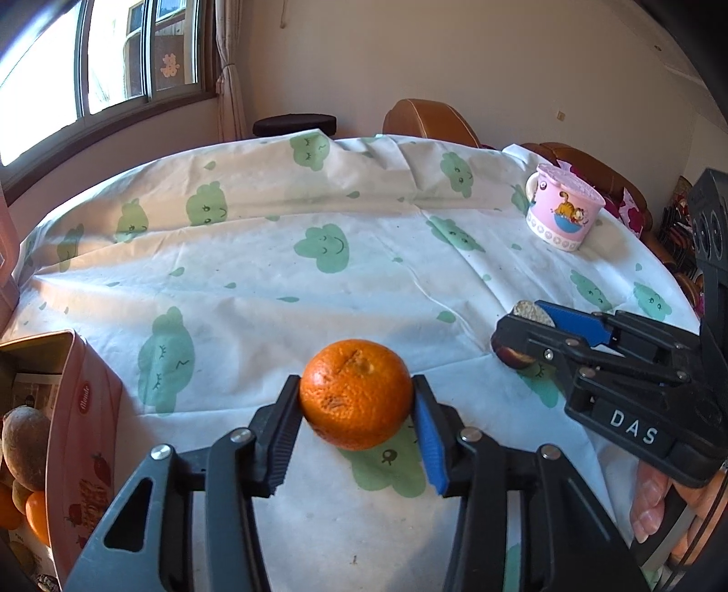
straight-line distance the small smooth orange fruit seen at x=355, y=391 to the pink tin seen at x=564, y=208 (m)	0.315
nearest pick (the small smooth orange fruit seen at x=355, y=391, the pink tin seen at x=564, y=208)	small smooth orange fruit
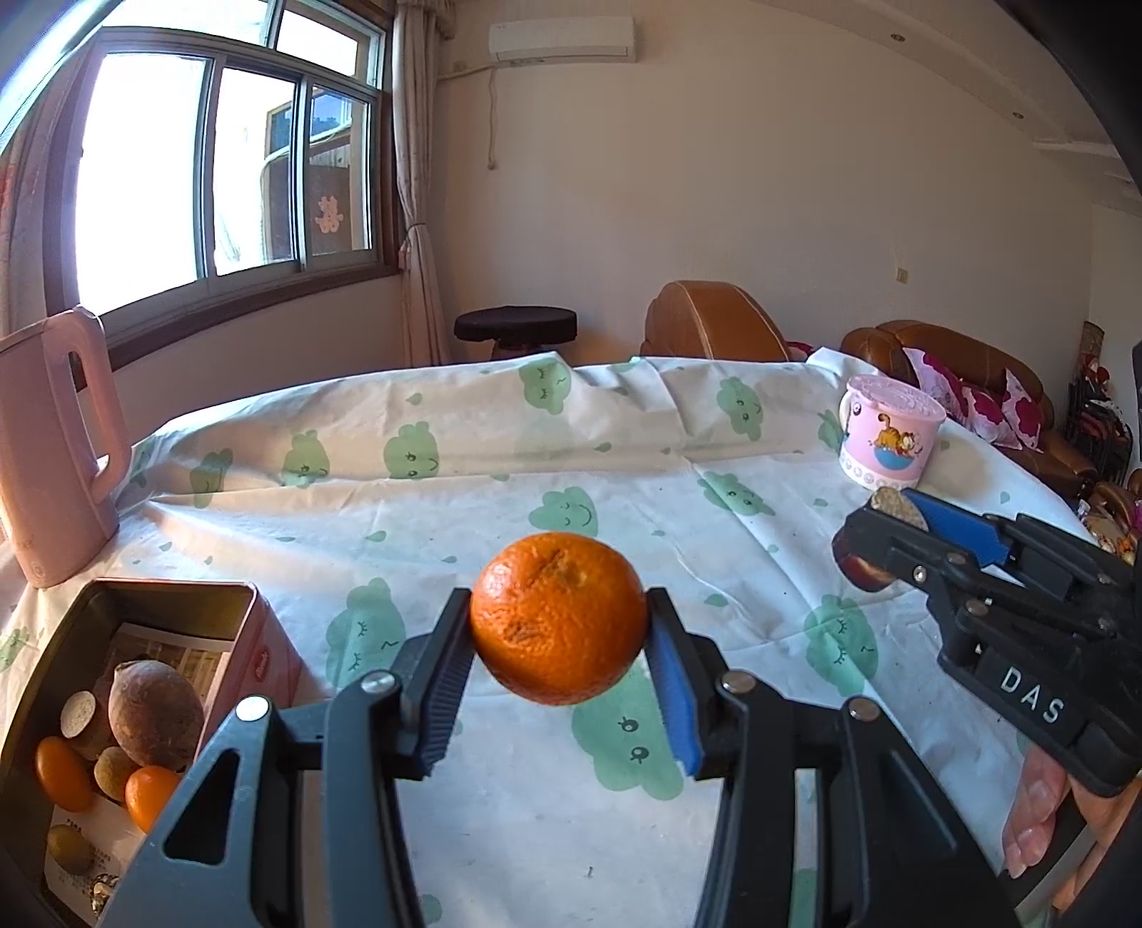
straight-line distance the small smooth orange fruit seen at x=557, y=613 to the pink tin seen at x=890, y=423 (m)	0.338
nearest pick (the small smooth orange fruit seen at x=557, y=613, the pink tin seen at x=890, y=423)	small smooth orange fruit
